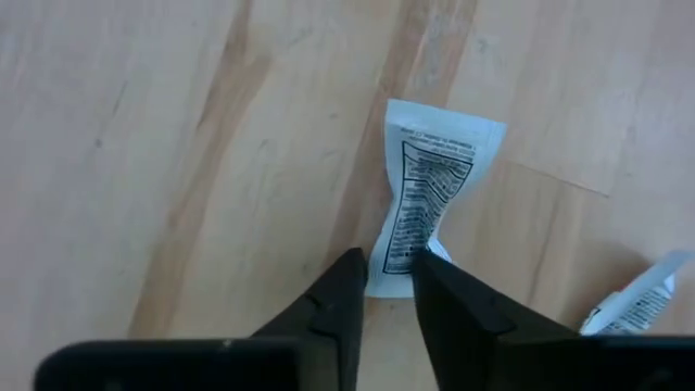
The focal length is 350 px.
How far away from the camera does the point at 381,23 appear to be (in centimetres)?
9.1

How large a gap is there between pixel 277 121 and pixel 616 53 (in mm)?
98

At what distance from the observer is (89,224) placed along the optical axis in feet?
0.280

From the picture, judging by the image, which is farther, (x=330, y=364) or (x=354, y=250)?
(x=354, y=250)

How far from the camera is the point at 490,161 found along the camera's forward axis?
0.093 m

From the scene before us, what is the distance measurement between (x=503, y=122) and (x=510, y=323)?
57 mm

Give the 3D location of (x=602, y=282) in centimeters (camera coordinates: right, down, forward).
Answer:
(7.4, 2.5, 10.2)

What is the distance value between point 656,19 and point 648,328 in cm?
9.2

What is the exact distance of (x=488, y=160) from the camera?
93mm

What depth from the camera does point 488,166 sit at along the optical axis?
9.4 cm

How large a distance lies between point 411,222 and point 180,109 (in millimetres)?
65

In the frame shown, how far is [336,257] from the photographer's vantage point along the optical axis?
94 millimetres

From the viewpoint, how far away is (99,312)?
8.7 centimetres

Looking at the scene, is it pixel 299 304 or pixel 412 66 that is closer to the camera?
pixel 299 304

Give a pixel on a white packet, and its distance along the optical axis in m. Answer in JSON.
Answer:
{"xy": [429, 189], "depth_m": 0.094}

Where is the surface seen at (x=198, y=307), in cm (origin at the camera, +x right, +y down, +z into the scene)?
(-3.9, 2.8, 9.0)

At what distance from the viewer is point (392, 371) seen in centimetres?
9.6

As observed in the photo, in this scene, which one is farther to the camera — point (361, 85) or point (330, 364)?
point (361, 85)
